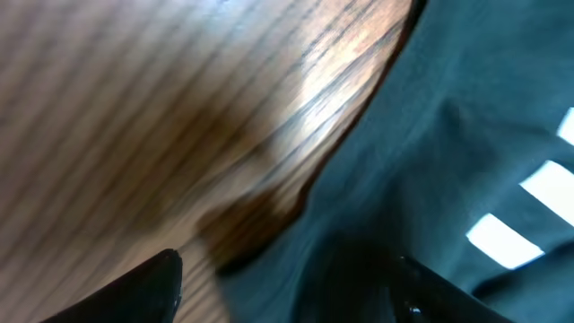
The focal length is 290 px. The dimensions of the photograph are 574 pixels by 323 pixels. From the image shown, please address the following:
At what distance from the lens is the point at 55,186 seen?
0.096 m

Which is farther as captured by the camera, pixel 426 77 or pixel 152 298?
pixel 426 77

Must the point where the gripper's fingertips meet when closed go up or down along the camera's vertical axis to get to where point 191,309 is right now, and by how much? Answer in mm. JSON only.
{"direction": "down", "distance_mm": 28}

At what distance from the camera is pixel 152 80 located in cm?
9.3

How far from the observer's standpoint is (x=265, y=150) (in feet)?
0.355

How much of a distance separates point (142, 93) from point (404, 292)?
0.102 meters

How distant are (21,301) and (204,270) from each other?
0.065 meters

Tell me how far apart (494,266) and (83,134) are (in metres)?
0.173

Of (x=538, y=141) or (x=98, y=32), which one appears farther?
(x=538, y=141)

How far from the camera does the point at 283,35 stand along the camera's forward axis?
0.097 meters

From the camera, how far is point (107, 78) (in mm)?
90

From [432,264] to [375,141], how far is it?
5.9 centimetres

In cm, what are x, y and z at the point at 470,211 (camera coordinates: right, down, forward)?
(7.4, 2.0, 11.8)

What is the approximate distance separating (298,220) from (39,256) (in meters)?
0.094

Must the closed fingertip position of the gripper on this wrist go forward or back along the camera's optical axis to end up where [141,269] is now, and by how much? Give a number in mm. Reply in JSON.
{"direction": "back", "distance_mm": 20}

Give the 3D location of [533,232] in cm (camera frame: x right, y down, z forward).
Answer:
(10.7, 3.1, 12.6)

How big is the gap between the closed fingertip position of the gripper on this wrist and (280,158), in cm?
3.9

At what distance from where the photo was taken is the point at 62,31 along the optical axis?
84 millimetres

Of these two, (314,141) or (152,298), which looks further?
(314,141)

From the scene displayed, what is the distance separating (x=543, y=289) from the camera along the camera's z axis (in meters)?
0.136

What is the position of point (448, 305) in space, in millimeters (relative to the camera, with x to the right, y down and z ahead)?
(35, 32, 64)

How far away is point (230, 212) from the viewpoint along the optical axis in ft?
0.370

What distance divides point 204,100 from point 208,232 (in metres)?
0.051

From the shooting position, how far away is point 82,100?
0.091m

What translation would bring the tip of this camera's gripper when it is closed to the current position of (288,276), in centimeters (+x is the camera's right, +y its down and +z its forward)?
(0.1, 1.5, 2.8)
